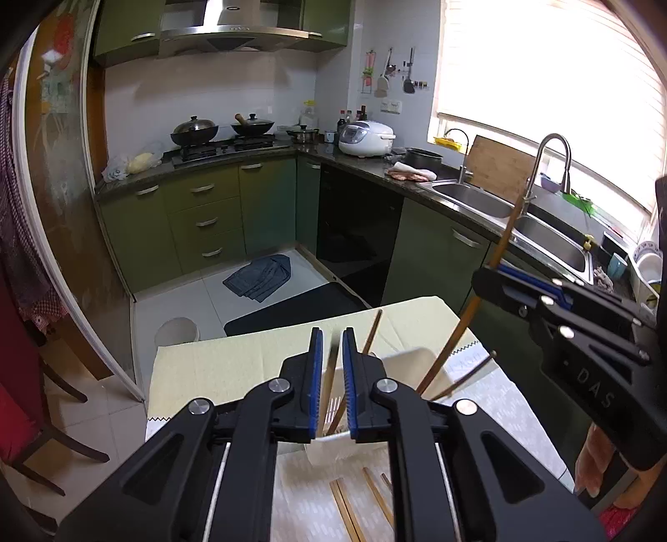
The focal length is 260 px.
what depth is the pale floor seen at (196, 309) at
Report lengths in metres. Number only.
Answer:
1.401
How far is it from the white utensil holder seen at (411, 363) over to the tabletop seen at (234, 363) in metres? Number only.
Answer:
0.282
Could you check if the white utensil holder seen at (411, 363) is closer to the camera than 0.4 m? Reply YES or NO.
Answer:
YES
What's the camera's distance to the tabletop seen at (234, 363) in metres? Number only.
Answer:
0.378
